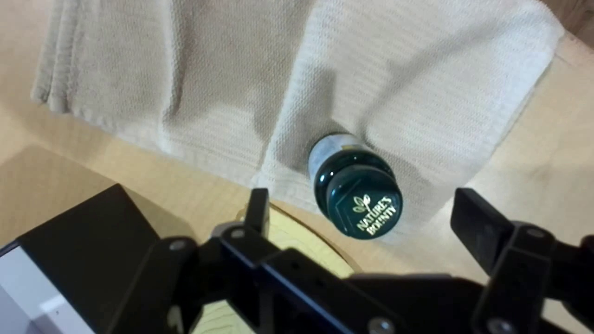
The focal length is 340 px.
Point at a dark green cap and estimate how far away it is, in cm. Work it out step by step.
Location: (364, 196)
Edges: (326, 202), (402, 202)
Size in the image = 402 - 326 = 76 px
Physical size ~ 4.3 cm
Depth = focal length * physical size / size in the image = 340 * 4.3 / 76 = 19.2 cm
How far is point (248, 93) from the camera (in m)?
0.268
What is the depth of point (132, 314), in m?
0.080
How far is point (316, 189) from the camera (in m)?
0.220
